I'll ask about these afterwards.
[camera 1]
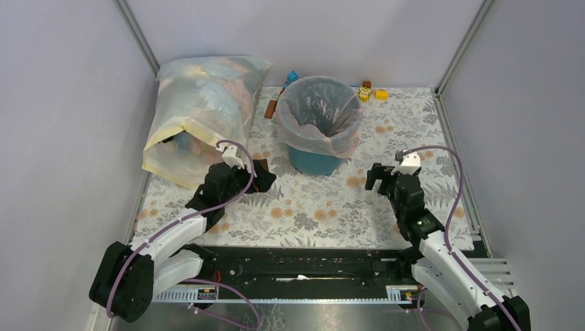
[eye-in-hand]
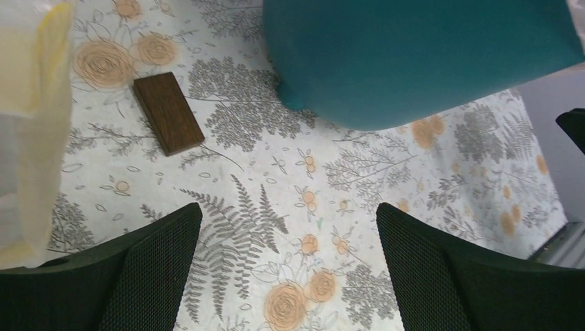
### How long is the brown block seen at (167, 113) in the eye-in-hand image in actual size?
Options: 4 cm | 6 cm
6 cm

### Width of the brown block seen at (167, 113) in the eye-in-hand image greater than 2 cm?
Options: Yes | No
Yes

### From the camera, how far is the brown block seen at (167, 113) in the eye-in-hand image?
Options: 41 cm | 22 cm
22 cm

